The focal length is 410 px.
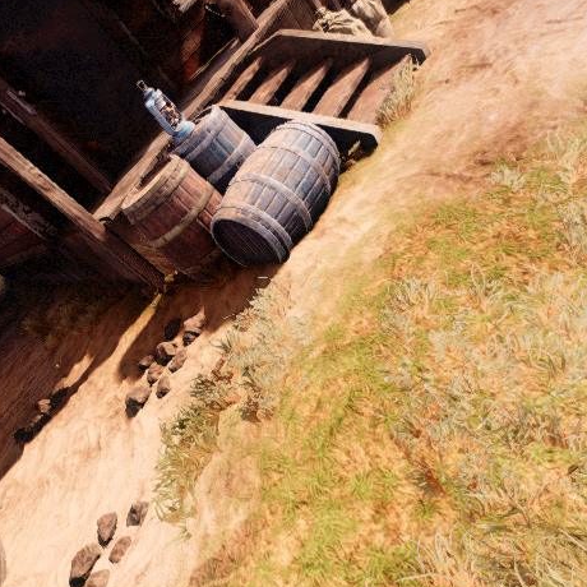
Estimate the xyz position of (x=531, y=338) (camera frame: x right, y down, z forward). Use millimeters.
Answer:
(844, 168, 1529)

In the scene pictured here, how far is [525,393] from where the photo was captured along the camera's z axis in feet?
4.86

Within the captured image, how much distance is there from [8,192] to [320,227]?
13.0 ft

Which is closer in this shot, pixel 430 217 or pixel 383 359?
pixel 383 359

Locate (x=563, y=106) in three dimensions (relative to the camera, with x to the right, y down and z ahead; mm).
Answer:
(1440, -998, 2388)

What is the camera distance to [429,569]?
1297 mm

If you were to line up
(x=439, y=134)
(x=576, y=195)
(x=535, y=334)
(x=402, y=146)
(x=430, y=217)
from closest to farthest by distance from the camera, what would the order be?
(x=535, y=334), (x=576, y=195), (x=430, y=217), (x=439, y=134), (x=402, y=146)

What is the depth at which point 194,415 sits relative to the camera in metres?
2.20

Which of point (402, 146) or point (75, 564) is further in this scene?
point (402, 146)

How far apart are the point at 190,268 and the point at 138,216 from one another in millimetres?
580

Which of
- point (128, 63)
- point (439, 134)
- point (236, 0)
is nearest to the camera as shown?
point (439, 134)

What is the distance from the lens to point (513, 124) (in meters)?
2.52

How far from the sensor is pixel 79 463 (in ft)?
9.57

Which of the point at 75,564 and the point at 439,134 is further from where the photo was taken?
the point at 439,134

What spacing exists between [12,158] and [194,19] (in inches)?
179

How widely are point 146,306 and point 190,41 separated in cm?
461

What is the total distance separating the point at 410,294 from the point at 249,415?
3.15ft

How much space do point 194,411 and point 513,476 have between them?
5.48ft

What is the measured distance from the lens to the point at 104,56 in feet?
42.7

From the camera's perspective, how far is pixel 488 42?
3422 millimetres

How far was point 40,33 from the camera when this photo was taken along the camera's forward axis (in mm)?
11760

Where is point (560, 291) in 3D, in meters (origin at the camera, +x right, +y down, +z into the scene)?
(1.00, 0.00, 1.63)

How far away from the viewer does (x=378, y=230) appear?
8.21 feet
